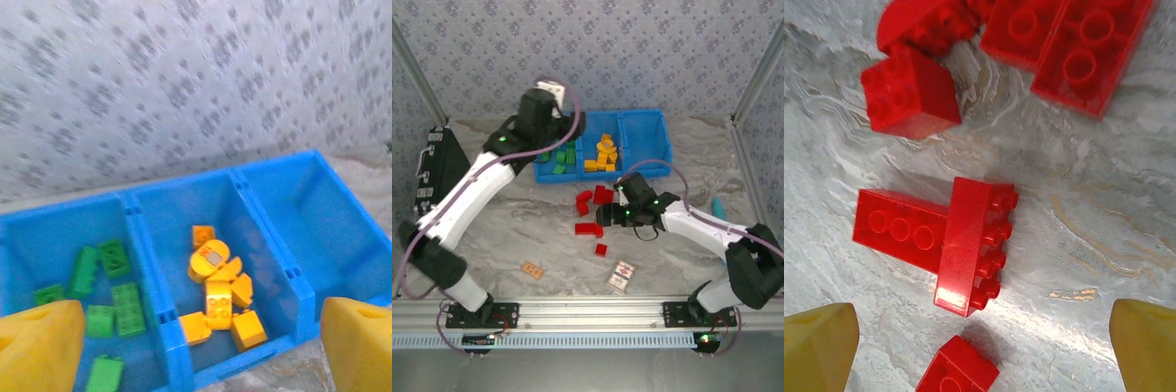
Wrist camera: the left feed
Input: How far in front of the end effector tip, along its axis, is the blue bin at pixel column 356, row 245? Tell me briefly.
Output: Approx. 31.7 cm.
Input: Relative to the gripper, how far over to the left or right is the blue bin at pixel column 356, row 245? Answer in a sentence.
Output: That's 22.5 cm right.
